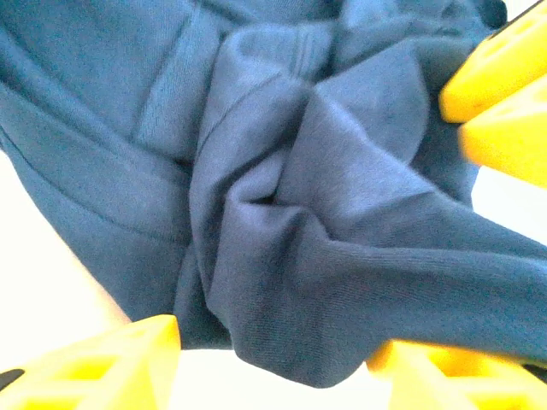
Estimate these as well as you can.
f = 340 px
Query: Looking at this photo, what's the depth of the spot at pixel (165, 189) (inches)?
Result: 5.0 in.
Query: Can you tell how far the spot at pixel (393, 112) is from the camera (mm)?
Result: 134 mm.
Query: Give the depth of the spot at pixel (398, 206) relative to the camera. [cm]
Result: 9.1 cm.
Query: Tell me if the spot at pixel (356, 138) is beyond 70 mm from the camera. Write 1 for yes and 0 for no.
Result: 1
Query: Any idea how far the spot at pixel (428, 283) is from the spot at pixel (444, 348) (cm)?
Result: 1.5 cm.
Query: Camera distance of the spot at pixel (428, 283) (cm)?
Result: 7.1 cm.
